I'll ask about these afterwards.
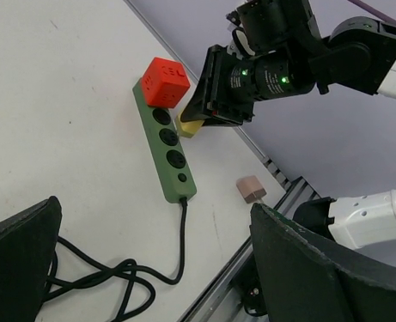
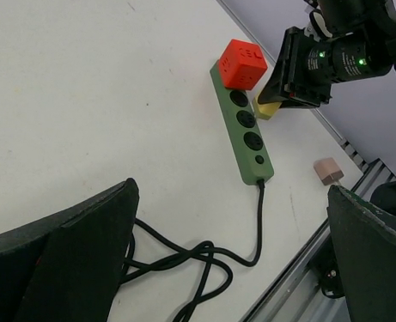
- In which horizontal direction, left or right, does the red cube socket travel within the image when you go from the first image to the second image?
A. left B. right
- B.
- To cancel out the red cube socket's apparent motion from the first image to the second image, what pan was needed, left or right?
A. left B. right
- B.
